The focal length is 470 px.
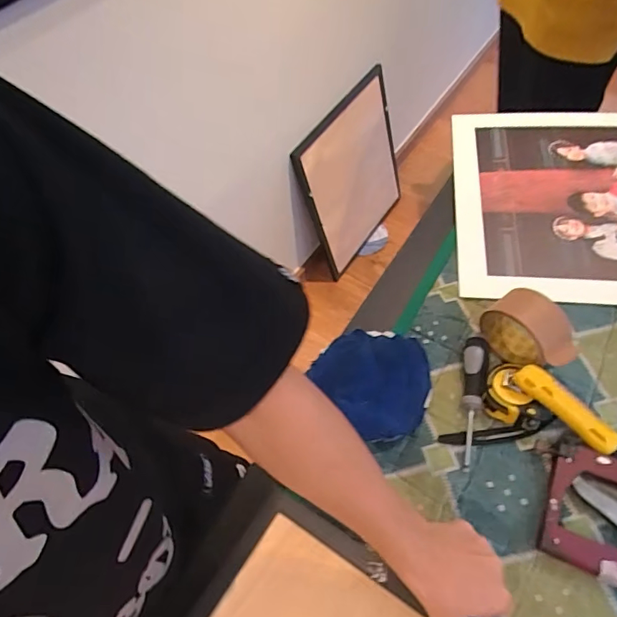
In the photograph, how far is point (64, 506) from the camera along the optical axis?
0.242m

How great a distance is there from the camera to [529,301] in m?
0.551

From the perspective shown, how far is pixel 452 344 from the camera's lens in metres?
0.616

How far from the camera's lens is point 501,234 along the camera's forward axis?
701 mm

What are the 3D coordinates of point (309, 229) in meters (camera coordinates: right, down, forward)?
(0.003, -0.260, 1.530)

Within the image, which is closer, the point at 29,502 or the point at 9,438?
the point at 9,438

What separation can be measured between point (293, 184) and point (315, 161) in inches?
3.71

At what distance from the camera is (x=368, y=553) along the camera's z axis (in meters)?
0.477

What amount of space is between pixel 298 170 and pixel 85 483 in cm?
118.3

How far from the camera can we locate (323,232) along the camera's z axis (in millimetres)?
1526

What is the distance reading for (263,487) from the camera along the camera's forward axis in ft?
1.763

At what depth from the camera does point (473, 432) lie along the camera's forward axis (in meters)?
0.547

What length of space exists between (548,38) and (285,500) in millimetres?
1105

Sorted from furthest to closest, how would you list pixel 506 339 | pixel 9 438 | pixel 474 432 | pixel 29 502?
pixel 506 339 > pixel 474 432 > pixel 29 502 > pixel 9 438

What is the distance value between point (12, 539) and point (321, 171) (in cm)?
129.5

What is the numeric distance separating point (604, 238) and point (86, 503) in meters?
0.718

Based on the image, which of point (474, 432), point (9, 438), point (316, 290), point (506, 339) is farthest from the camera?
point (316, 290)

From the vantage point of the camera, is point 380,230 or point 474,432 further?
point 380,230

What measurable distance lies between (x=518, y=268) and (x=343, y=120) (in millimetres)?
908

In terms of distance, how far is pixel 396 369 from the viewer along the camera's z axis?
582mm

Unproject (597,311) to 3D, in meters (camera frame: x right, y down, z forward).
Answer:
(0.381, 0.004, 0.617)

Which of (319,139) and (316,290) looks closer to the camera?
(319,139)

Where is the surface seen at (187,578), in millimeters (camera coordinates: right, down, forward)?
(-126, 282, 488)
